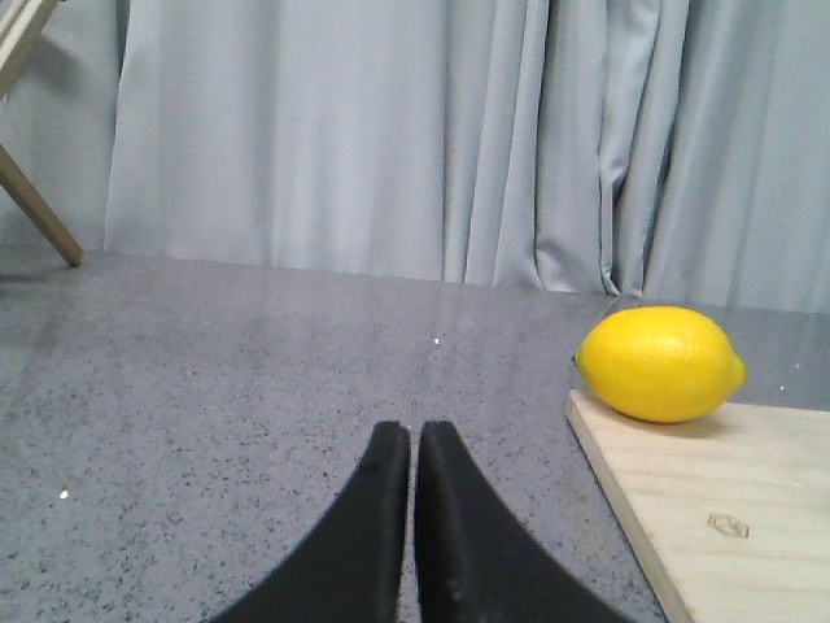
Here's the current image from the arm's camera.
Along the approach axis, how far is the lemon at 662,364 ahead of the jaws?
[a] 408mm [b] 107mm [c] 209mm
[c]
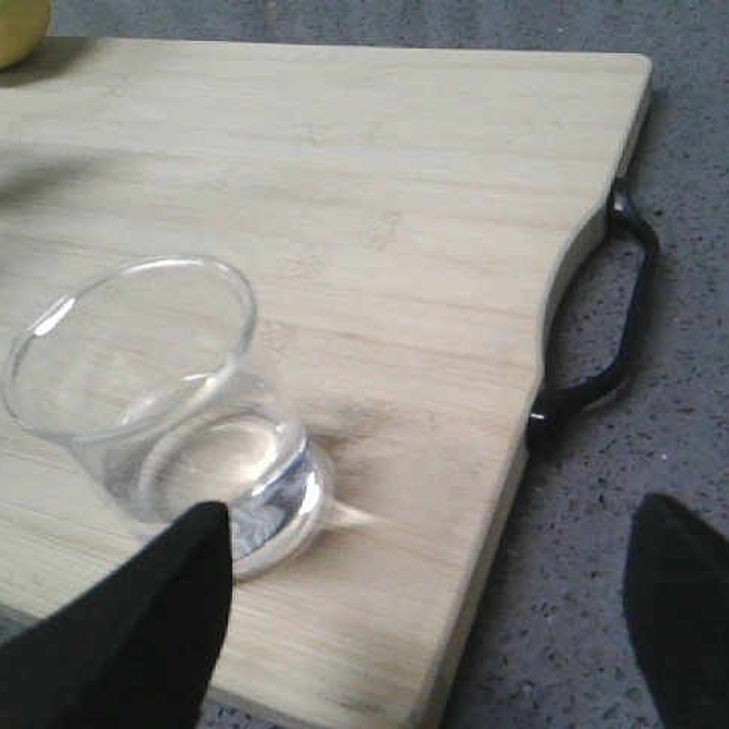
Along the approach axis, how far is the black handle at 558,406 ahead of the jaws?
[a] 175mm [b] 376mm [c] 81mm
[c]
